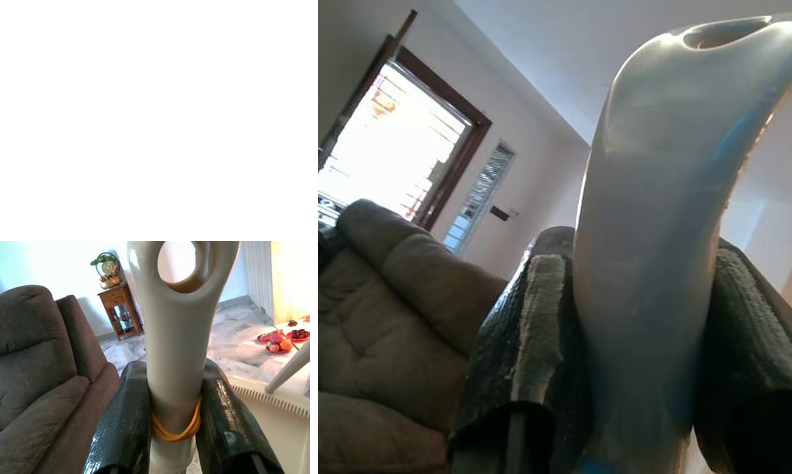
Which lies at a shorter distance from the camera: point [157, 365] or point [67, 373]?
point [157, 365]
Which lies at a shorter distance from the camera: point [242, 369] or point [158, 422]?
point [158, 422]
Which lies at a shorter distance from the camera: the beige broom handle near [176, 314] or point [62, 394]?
beige broom handle near [176, 314]
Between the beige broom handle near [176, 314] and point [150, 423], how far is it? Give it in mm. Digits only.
34
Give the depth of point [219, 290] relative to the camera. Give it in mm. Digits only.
60
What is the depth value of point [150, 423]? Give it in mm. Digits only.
61
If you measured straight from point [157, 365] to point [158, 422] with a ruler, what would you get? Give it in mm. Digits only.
22
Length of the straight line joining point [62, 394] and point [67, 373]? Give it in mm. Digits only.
100
